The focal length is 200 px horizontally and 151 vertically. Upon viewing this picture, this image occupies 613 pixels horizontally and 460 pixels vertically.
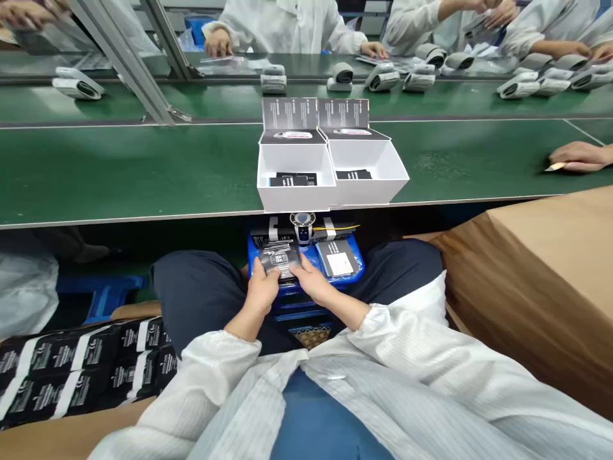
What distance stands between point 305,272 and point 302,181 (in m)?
0.23

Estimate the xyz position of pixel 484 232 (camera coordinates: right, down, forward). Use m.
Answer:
(0.309, 0.006, 0.350)

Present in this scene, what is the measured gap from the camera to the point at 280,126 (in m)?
0.41

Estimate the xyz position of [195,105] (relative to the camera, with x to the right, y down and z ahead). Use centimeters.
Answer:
(-39.4, -58.4, 68.0)

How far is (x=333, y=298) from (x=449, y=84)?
4.650 ft

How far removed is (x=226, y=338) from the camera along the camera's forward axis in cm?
28.4

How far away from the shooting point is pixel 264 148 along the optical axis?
0.33 metres

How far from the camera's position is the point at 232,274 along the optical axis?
43.3cm

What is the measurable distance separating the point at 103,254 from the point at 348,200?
3.883 ft

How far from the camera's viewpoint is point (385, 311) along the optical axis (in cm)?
32.0

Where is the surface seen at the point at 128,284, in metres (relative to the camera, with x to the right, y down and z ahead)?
(-0.796, 0.319, 0.879)

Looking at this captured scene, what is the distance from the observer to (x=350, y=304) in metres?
0.34

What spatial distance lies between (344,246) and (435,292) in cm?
21.7

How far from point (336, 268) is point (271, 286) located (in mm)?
172

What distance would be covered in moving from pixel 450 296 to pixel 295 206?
1.530ft

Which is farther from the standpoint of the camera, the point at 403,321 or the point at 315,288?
the point at 315,288

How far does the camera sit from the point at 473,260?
1.283 feet

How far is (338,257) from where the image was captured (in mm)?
483

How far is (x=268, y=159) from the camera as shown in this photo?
359 millimetres
